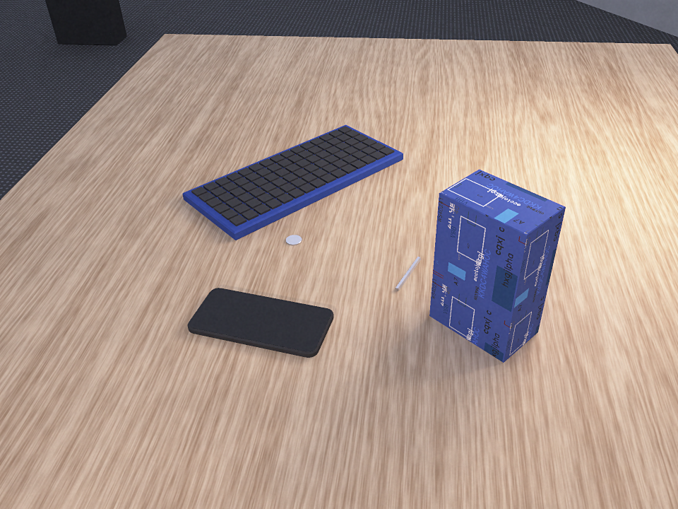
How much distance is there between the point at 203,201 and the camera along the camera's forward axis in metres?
0.882

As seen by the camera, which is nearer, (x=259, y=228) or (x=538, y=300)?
(x=538, y=300)

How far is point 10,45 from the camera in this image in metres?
3.347

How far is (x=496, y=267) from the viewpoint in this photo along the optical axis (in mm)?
603

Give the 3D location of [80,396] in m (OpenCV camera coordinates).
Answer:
(-0.252, 0.138, 0.637)

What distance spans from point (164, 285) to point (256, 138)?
14.53 inches

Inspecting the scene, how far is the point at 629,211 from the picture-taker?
86.2 centimetres

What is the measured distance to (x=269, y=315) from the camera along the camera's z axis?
2.326 ft

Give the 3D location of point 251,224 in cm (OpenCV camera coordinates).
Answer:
(-11.2, -3.9, 83.8)

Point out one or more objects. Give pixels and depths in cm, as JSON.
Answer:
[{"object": "box", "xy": [493, 261], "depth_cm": 60.3}, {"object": "phone", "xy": [262, 322], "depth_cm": 70.1}]

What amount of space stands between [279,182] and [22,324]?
373 millimetres

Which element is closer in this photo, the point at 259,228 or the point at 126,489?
the point at 126,489

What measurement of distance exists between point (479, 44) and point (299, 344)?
92.3 cm

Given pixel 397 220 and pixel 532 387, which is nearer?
pixel 532 387

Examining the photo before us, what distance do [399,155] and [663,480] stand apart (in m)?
0.572

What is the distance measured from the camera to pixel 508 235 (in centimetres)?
57.5

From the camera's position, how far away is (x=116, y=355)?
67.9 cm

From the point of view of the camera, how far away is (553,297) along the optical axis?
2.403ft
